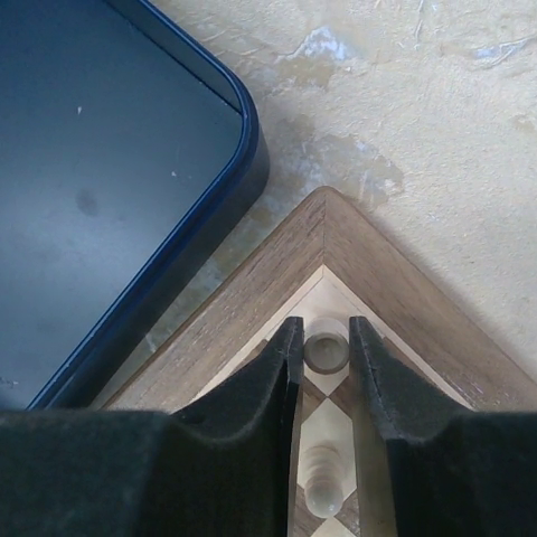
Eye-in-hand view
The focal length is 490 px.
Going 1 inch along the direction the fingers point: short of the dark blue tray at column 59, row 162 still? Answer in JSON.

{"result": true}

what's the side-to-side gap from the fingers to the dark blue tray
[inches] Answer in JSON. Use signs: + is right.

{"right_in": -4.1}

